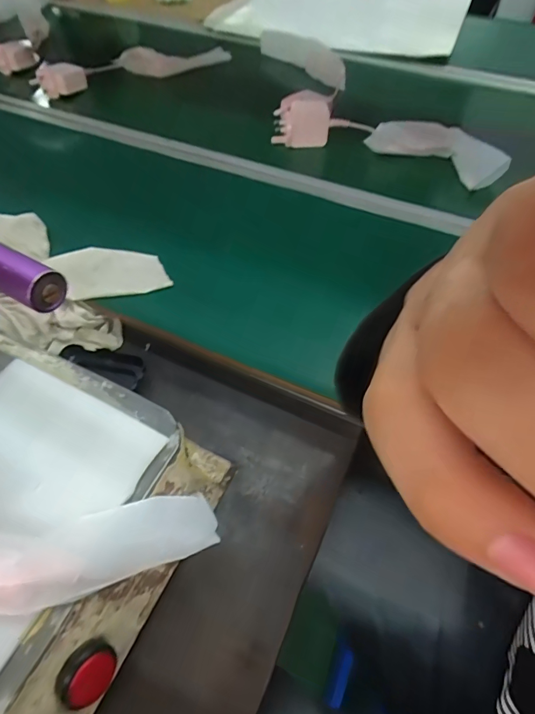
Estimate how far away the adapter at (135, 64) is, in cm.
86.9
